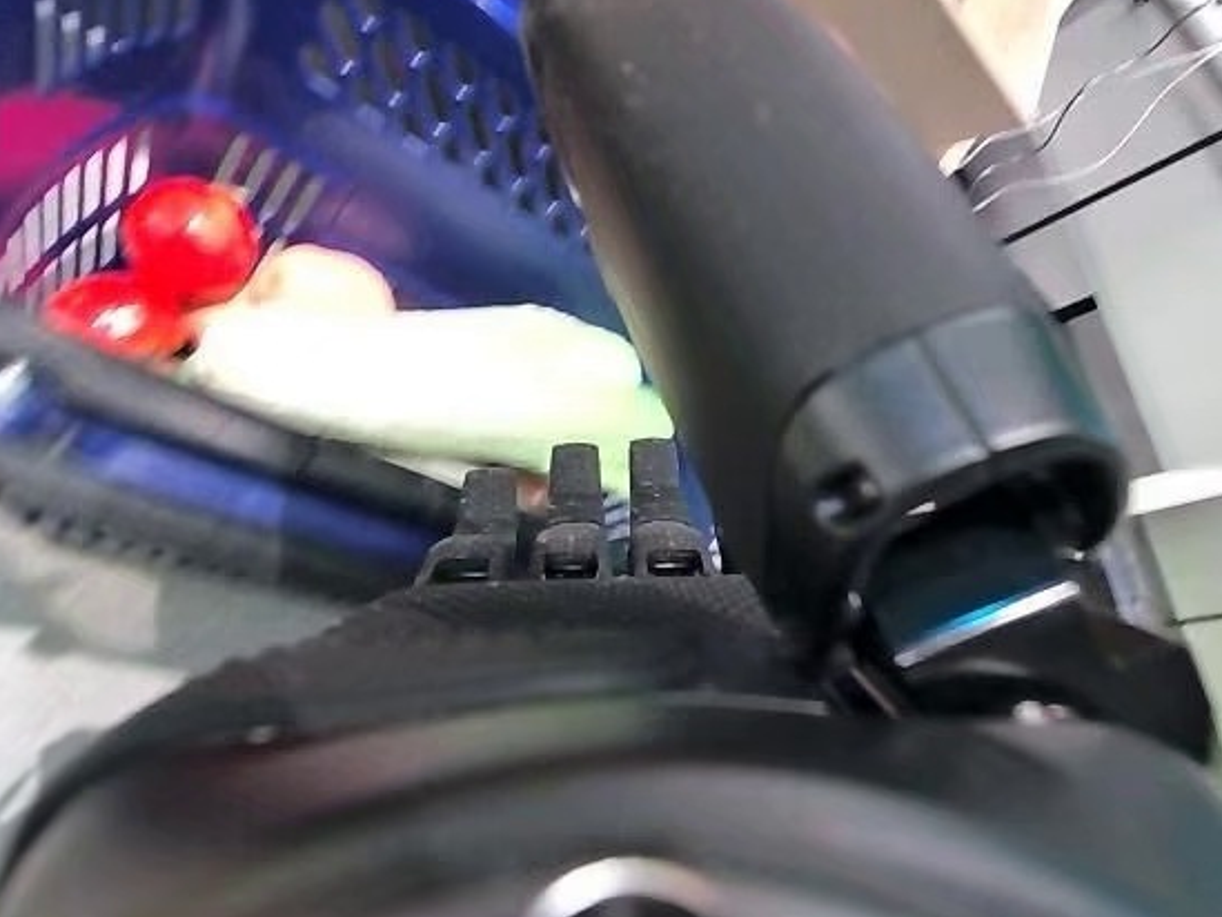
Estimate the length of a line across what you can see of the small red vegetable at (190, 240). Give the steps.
True size ≈ 7.5 cm
Opposite edges: (175, 178), (206, 303)
Apparent size = √((206 − 175)² + (303 − 178)²) = 129 px
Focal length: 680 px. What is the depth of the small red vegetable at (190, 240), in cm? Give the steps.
Depth = focal length × true size ÷ apparent size = 680 × 7.5 ÷ 129 = 39.5 cm
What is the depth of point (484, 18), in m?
0.356
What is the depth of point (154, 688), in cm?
42.3
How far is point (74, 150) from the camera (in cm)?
32.8
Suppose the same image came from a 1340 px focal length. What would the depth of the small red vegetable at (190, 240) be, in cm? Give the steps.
Depth = focal length × true size ÷ apparent size = 1340 × 7.5 ÷ 129 = 77.9 cm
